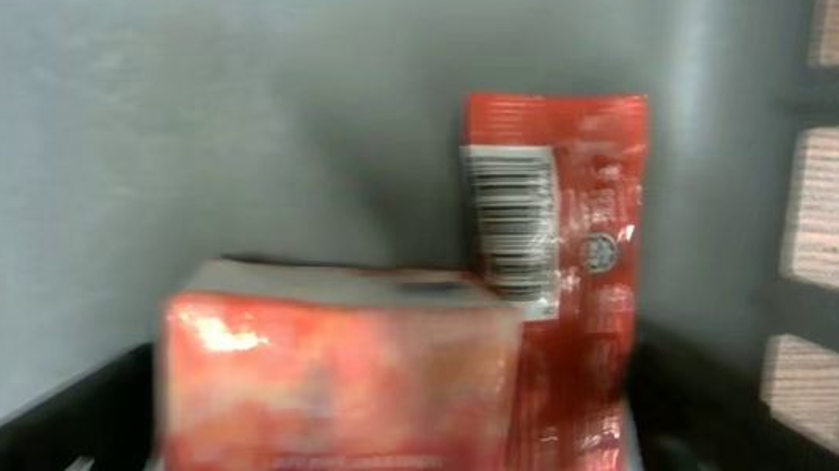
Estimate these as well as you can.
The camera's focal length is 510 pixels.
gripper to the red packet near (561, 204): go left or go right?
To grasp the red packet near (561, 204), the jaws have to slide right.

How far would the fingers have to move in a straight line to touch the blurred red box near (341, 368) in millimetres?
The distance from the fingertips to the blurred red box near (341, 368) is 25 mm.

How far away along the pointing direction is the red packet near (561, 204) from the gripper fingertips in millimetres?
The approach-axis offset between the TCP and the red packet near (561, 204) is 8 mm.

